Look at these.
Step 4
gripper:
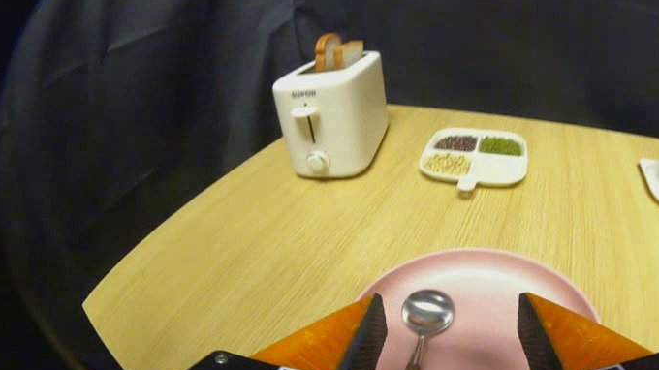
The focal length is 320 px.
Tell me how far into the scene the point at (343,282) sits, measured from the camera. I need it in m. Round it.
about 0.32 m
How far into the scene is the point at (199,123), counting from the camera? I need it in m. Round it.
about 0.95 m
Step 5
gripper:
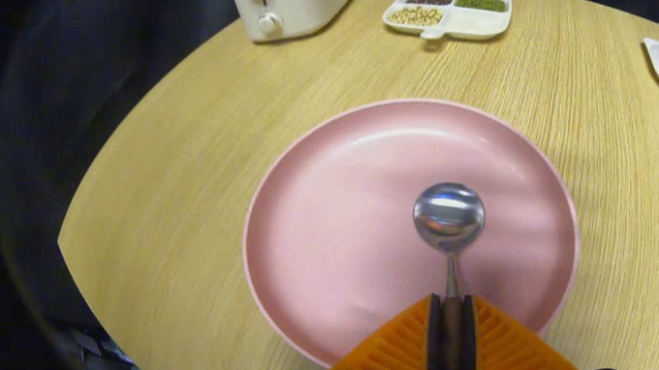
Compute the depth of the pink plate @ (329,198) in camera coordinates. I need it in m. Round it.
about 0.23 m
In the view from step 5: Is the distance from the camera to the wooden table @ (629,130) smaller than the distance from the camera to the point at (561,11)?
yep
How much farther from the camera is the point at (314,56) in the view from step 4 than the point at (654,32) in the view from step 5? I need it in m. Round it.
0.67 m
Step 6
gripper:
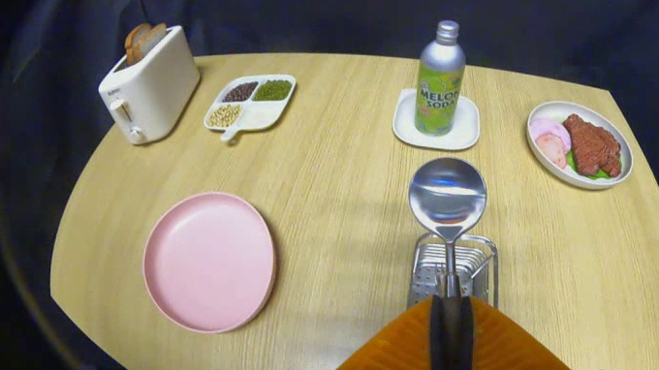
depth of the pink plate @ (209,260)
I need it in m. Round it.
about 0.40 m
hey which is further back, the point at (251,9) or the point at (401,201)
the point at (251,9)
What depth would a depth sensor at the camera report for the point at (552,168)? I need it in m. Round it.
about 0.36 m
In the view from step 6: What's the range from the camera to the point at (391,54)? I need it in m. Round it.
about 0.71 m
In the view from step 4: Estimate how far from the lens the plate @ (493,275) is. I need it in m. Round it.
about 0.26 m
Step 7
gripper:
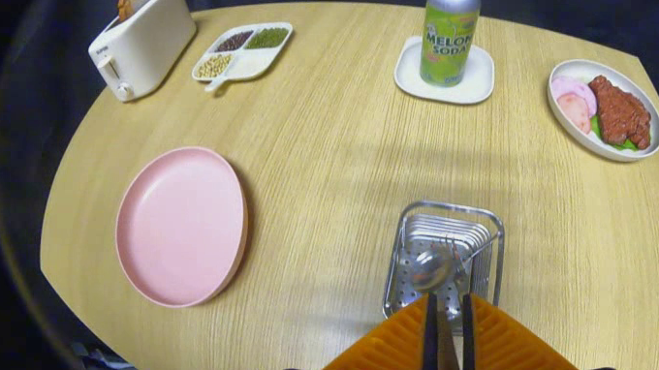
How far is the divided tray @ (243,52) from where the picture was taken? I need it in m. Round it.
about 0.50 m
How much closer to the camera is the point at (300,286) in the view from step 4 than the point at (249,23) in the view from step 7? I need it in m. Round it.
0.27 m
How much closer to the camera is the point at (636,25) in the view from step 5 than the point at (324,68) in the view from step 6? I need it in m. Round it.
0.40 m
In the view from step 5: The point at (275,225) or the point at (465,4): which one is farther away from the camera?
the point at (465,4)
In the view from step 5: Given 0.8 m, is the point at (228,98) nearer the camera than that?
yep
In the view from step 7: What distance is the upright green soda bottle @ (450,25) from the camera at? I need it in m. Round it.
about 0.29 m
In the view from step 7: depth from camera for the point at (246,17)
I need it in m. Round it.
about 0.62 m
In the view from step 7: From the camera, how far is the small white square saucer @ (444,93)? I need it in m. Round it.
about 0.39 m
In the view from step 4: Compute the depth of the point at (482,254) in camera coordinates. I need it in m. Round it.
about 0.27 m
